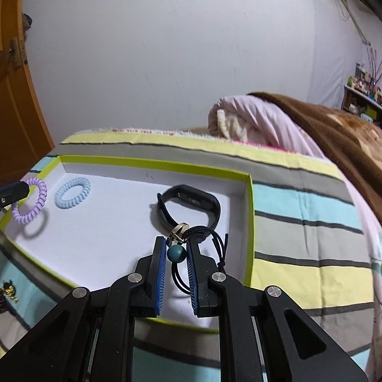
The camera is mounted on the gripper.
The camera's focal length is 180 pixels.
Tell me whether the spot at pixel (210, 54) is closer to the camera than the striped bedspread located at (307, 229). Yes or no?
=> no
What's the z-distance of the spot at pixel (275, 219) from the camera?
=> approximately 18.3 cm
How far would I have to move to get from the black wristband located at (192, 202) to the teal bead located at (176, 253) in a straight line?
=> approximately 8.6 cm
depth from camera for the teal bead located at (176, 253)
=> approximately 10.6 cm
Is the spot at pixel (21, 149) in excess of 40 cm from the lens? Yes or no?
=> yes
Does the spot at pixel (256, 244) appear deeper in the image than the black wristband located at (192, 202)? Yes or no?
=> no
